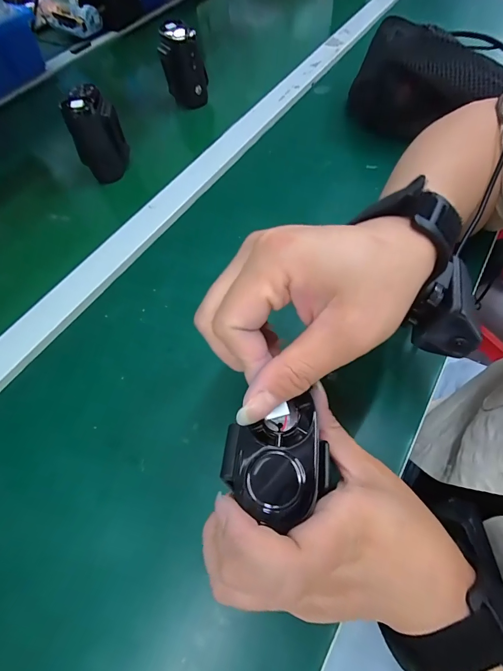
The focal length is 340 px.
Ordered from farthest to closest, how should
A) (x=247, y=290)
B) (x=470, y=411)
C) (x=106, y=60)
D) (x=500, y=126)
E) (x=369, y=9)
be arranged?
(x=106, y=60) → (x=369, y=9) → (x=470, y=411) → (x=500, y=126) → (x=247, y=290)

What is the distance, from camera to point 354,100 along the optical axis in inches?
17.57

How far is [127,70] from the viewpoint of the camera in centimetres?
76.7

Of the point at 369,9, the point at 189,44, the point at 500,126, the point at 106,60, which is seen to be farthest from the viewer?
the point at 106,60

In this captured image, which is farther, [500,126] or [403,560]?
[500,126]

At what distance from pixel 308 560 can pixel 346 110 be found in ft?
1.74

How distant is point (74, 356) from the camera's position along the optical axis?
0.29 metres

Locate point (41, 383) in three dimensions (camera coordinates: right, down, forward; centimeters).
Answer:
(-17.5, 4.0, 28.1)

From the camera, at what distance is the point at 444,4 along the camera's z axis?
678 mm

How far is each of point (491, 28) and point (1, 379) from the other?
3.266 feet

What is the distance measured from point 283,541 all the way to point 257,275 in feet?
0.35

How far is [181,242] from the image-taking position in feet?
1.17

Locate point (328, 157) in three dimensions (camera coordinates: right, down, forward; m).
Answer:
(0.096, -0.220, 0.416)

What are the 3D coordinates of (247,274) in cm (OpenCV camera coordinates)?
(-0.2, -2.6, 14.3)

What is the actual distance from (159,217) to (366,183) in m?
0.24

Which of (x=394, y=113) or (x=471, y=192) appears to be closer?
(x=471, y=192)

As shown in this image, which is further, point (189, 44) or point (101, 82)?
point (101, 82)

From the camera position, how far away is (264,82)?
102.2cm

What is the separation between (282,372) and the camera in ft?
0.48

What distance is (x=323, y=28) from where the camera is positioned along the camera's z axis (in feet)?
3.42

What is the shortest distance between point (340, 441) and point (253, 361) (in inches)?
3.16

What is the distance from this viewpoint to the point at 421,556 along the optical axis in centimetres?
16.0

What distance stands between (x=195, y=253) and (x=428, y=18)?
0.78 meters
